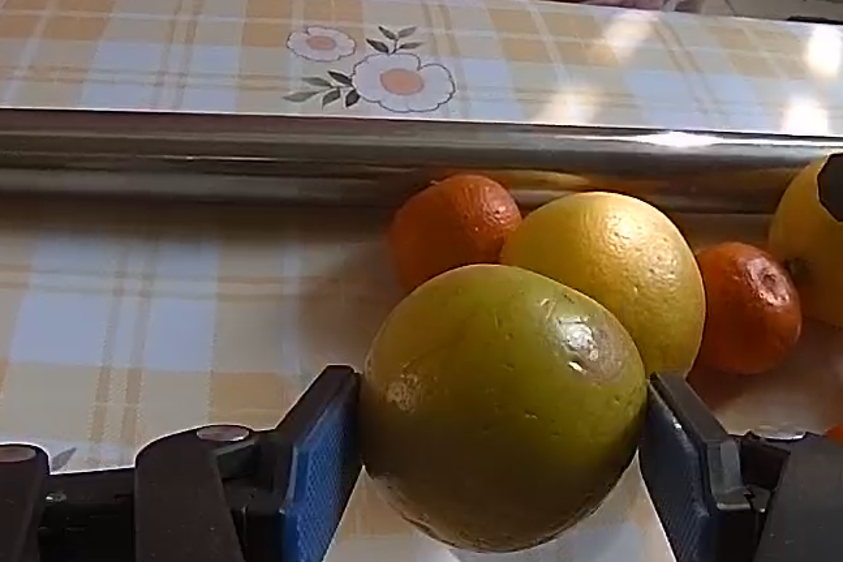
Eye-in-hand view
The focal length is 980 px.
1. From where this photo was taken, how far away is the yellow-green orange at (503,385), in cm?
12.6
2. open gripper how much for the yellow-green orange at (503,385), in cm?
3.9
